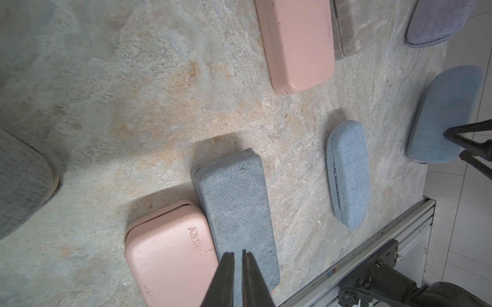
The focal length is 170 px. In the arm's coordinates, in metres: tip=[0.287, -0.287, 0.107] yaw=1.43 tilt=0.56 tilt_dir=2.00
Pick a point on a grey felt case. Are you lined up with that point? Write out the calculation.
Grey felt case: pixel (229, 182)
Spot straight below the gripper: (205, 210)
Offset right in the picture ≈ 0.021 m
Offset up in the picture ≈ 0.021 m
Picture right, in the arm's axes = (cos(yaw), sin(yaw)) = (cos(1.43), sin(1.43)) = (0.140, 0.990)
Picture up, in the arm's axes = (-sin(yaw), cos(yaw)) = (-0.990, 0.140)
Move = offset right · picture right + offset up · picture up = 0.021 · (0.140, 0.990) + 0.021 · (-0.990, 0.140) = (-0.018, 0.024) m
Goal = tip + move = (0.287, -0.287) + (-0.018, 0.024) = (0.269, -0.263) m
Distance to move = √((-0.018)² + 0.024²) = 0.030 m
Lined up (within 0.02 m)? 0.030 ≥ 0.02, so no
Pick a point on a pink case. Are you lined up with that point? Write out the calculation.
Pink case: pixel (170, 251)
Spot straight below the gripper: (205, 210)
Offset right in the picture ≈ -0.031 m
Offset up in the picture ≈ -0.030 m
Picture right, in the arm's axes = (cos(yaw), sin(yaw)) = (cos(1.43), sin(1.43)) = (0.140, 0.990)
Picture up, in the arm's axes = (-sin(yaw), cos(yaw)) = (-0.990, 0.140)
Move = offset right · picture right + offset up · picture up = -0.031 · (0.140, 0.990) + (-0.030) · (-0.990, 0.140) = (0.025, -0.035) m
Goal = tip + move = (0.287, -0.287) + (0.025, -0.035) = (0.312, -0.322) m
Distance to move = √(0.025² + (-0.035)²) = 0.043 m
Lined up (within 0.02 m)? 0.043 ≥ 0.02, so no
